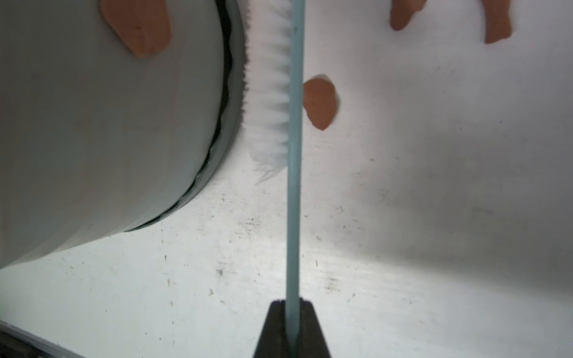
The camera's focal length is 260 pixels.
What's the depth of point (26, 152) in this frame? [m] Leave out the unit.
0.085
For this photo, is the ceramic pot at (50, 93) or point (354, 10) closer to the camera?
ceramic pot at (50, 93)
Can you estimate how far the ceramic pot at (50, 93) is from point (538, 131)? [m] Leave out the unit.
0.198
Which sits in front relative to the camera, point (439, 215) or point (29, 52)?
point (29, 52)
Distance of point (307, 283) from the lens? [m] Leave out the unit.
0.169
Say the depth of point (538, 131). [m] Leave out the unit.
0.122
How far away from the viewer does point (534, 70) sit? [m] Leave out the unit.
0.121
